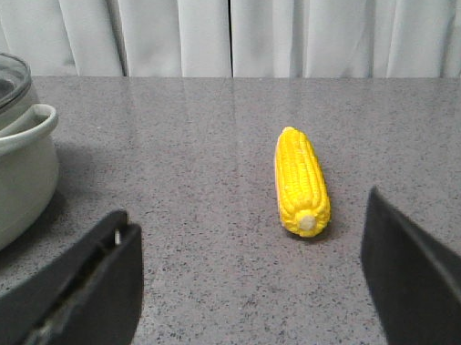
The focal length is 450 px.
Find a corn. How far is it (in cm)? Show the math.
Location: (301, 187)
Edge pixels: (276, 184), (323, 178)
Span in the image = √((323 - 276)² + (184 - 178)²) = 47 px
Real span ≈ 4.5 cm
Depth = focal length × real span / span in the image = 450 × 4.5 / 47 = 43.1 cm
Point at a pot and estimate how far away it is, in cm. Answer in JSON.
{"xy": [5, 165], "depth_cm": 37.7}
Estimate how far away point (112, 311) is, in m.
0.096
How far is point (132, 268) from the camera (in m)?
0.108
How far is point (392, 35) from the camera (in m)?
0.739
